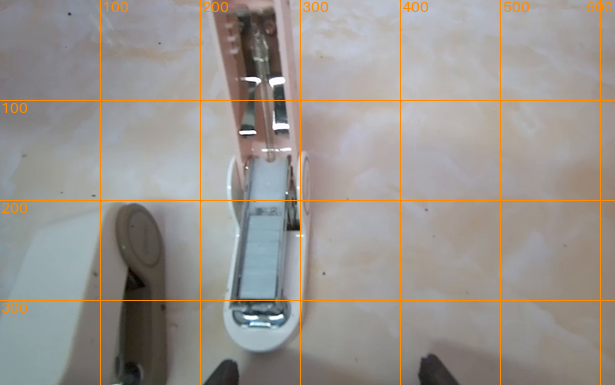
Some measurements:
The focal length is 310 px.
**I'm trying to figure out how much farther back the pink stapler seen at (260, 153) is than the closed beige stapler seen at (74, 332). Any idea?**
0.038 m

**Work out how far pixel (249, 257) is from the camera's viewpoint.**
0.105 m

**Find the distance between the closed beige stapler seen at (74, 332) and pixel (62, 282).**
0.017 m

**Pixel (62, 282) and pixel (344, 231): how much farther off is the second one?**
0.034 m

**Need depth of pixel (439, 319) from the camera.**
0.102 m

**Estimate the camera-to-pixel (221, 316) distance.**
0.113 m

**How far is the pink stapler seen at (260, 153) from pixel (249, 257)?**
0.036 m

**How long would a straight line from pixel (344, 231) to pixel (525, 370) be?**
0.072 m

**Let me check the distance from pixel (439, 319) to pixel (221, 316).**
0.077 m

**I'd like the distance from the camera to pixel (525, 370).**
0.091 m

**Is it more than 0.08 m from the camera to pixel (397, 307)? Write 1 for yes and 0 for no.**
1

